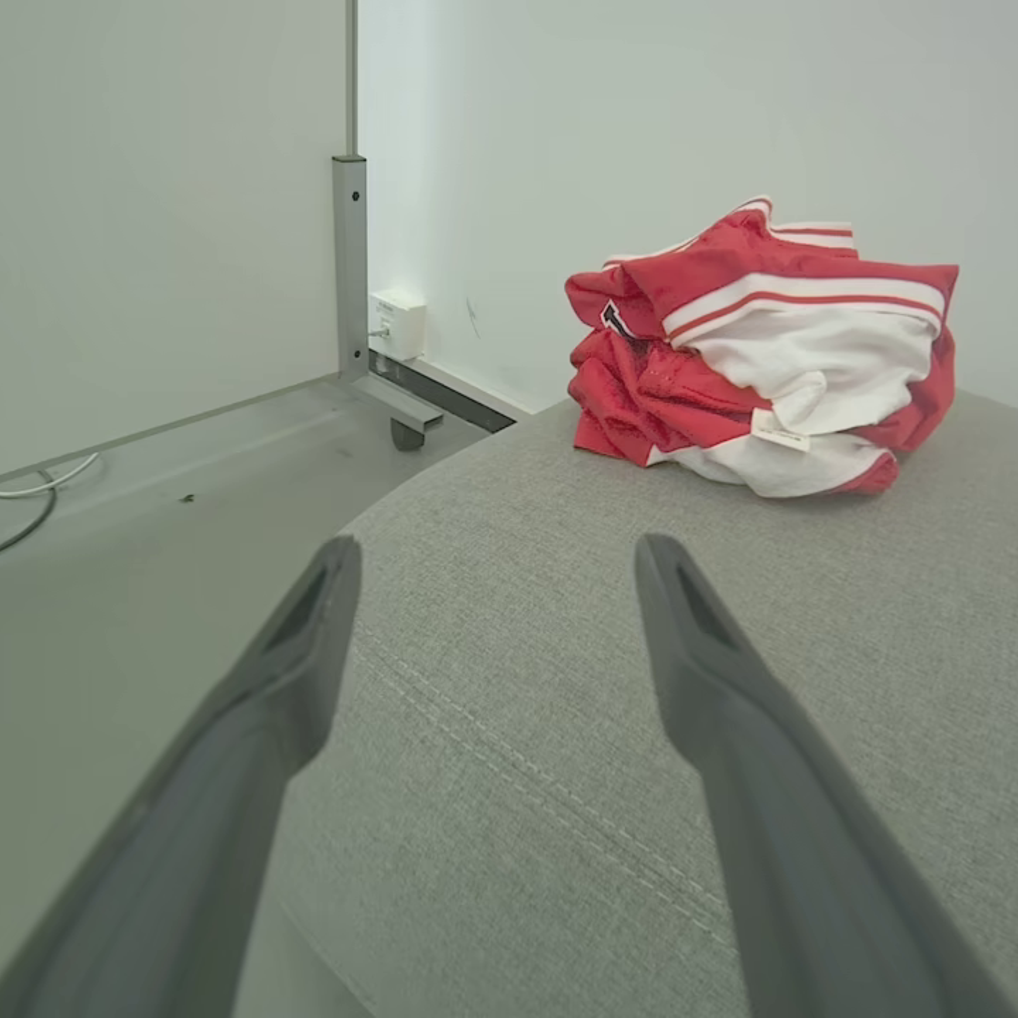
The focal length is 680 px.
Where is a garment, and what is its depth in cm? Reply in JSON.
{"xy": [772, 355], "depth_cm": 30.4}
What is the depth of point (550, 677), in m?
0.254
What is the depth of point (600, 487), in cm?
33.8
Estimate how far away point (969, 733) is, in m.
0.229
